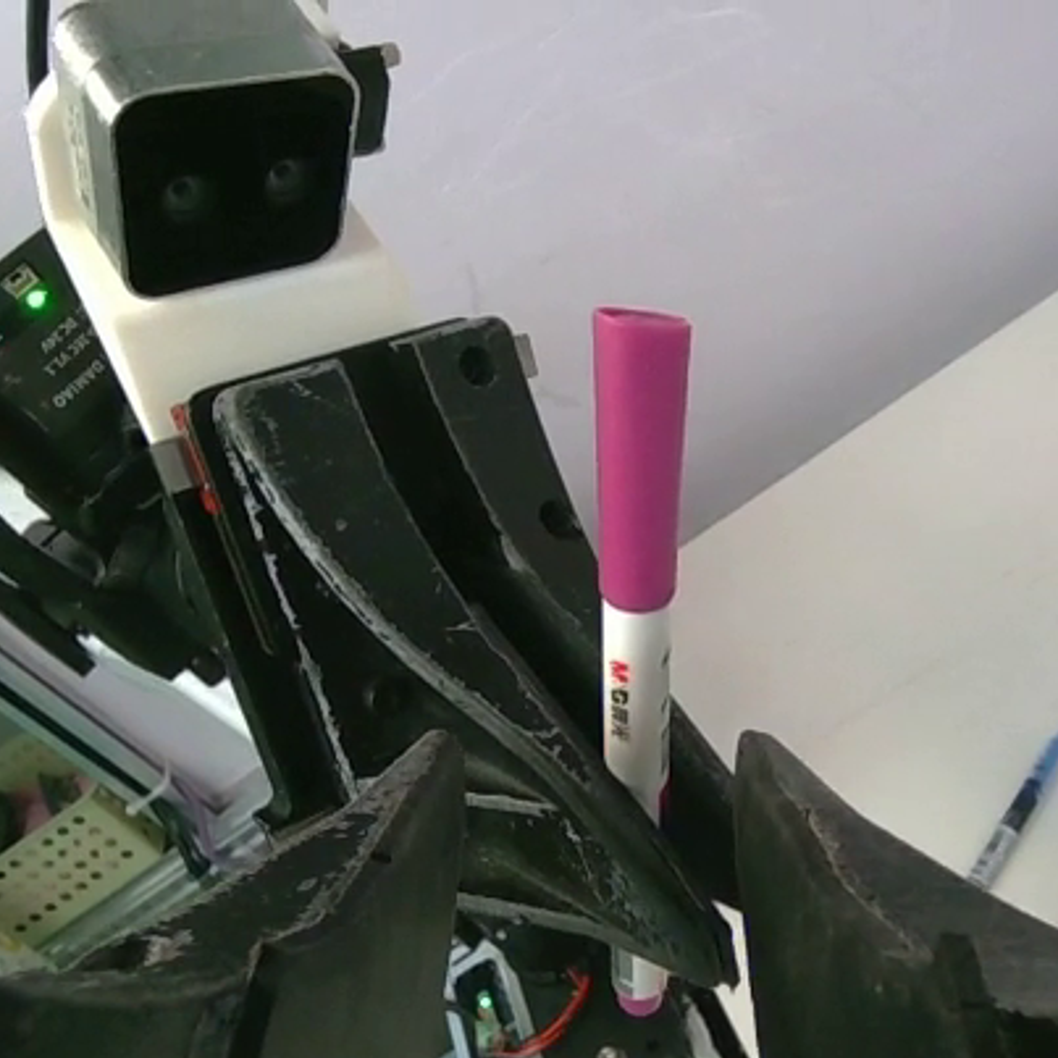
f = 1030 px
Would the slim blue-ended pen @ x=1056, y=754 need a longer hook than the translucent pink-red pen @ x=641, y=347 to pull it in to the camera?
Yes
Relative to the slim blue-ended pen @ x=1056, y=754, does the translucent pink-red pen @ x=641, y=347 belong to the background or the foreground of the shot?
The foreground
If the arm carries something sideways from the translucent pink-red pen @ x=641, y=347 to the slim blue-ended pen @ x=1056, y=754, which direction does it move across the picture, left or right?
Right
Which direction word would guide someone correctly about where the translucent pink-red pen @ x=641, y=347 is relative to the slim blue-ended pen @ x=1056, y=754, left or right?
Left
